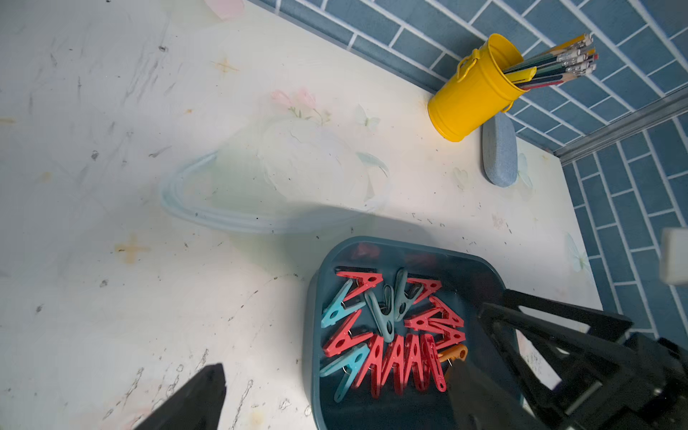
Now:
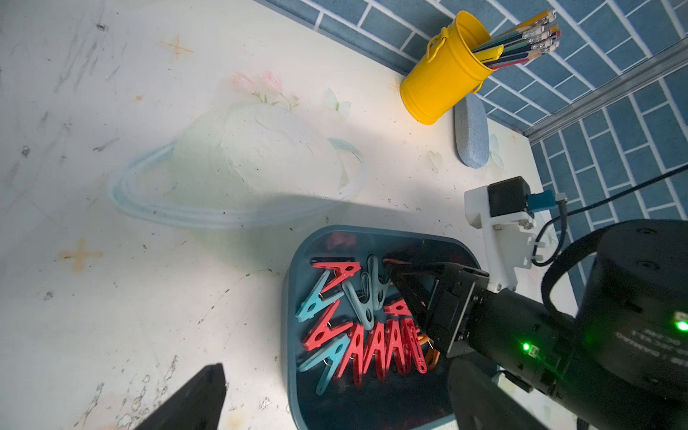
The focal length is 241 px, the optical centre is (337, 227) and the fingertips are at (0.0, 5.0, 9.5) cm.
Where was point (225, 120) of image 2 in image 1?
[263, 132]
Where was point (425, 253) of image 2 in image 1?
[448, 269]
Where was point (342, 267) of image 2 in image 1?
[365, 277]
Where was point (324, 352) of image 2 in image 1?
[344, 359]
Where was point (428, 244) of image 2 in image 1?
[452, 260]
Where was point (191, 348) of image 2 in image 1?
[220, 343]
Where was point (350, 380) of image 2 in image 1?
[368, 391]
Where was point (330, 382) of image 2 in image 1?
[348, 390]
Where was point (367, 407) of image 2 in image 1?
[384, 420]
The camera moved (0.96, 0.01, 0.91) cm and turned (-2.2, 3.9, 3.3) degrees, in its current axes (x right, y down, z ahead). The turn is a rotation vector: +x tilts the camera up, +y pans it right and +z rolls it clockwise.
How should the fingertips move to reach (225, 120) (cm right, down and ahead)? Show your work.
In image 1: (263, 132)
Lens distortion: small
Without the rotation = (263, 132) rotated by (2.2, -3.9, -3.3) degrees = (237, 124)
Shift in x = 237 - 225 = 12 px
Pixels from centre = 237 - 337 = -100 px
Depth = (focal length × move right - pixels from centre × move ahead) / shift = (241 × 0.96 - (-100) × 0.91) / 12 = (231.36 - (-91)) / 12 = 322.36 / 12 = 26.9 cm
Right of the camera ≈ -12.4 cm
Down from the camera ≈ -11.2 cm
Offset = (right, down, depth) - fingertips = (-12.4, -11.2, 26.9) - (0.0, 5.0, 9.5) = (-12.4, -16.2, 17.4) cm
Between the fingers? no
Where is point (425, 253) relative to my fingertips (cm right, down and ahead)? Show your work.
In image 1: (448, 269)
Lens distortion: small
Without the rotation = (448, 269) rotated by (2.2, -3.9, -3.3) degrees = (430, 253)
Shift in x = 430 - 425 = 5 px, too small to triangulate
Estimated depth ≈ 29.0 cm
Right of the camera ≈ 10.6 cm
Down from the camera ≈ 2.9 cm
Offset = (right, down, depth) - fingertips = (10.6, 2.9, 29.0) - (0.0, 5.0, 9.5) = (10.6, -2.1, 19.5) cm
Between the fingers? no
